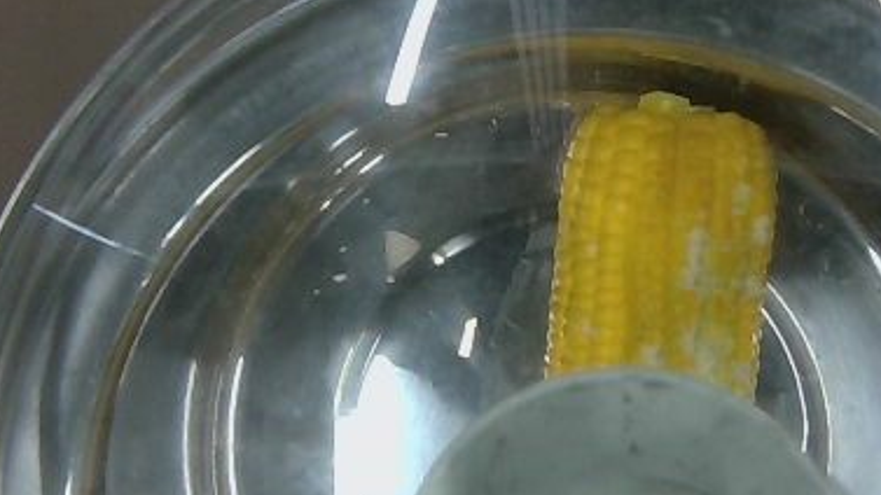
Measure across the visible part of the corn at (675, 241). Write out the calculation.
Physical size ≈ 5.0 cm
Endpoints: (556, 227), (772, 253)
Size in pixels = √((772 - 556)² + (253 - 227)²) = 218 px
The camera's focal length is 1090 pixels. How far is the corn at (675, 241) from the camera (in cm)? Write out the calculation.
Depth = focal length × physical size / size in pixels = 1090 × 5.0 / 218 = 25.0 cm
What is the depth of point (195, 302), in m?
0.229
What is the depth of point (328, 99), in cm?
22.3
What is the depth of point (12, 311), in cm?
19.6
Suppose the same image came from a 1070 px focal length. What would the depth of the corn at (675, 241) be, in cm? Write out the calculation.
Depth = focal length × physical size / size in pixels = 1070 × 5.0 / 218 = 24.5 cm
